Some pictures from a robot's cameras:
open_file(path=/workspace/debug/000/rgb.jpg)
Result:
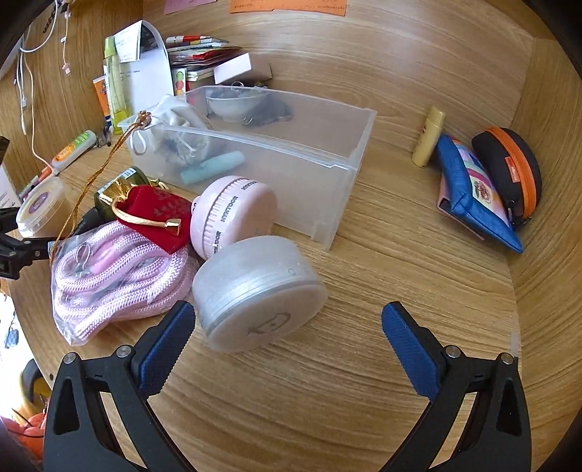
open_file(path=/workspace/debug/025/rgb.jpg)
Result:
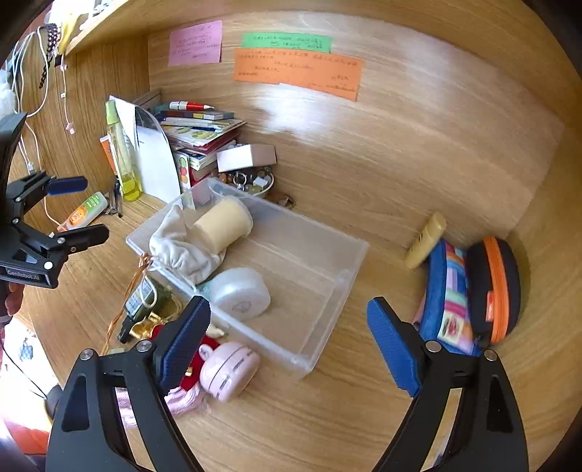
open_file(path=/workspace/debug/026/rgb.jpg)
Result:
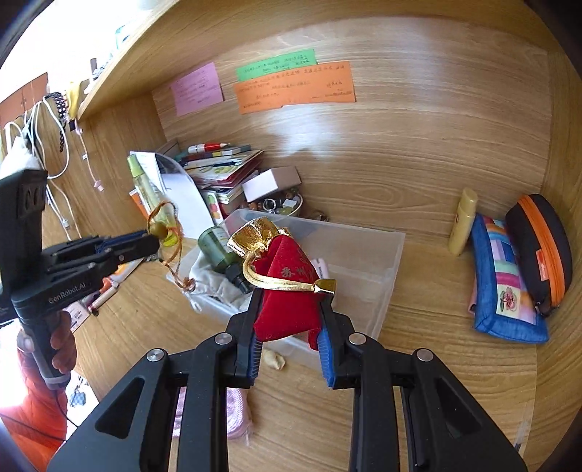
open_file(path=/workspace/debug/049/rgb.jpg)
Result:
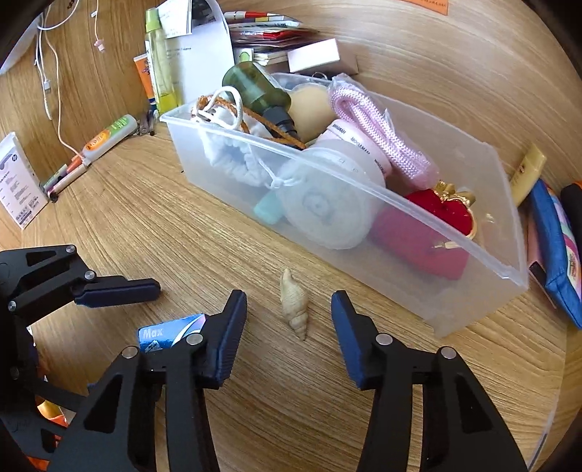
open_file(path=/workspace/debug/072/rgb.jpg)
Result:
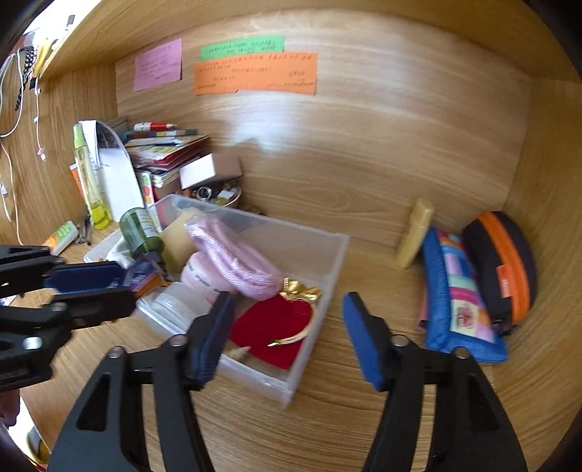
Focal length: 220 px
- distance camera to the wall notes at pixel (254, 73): 10 in
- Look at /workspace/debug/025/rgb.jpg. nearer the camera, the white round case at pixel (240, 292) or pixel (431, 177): the white round case at pixel (240, 292)
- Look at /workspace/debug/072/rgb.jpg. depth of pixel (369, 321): 3 in
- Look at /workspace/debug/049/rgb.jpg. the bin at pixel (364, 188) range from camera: 3 in
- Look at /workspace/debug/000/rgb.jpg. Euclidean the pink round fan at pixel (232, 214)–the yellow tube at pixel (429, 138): 12 in
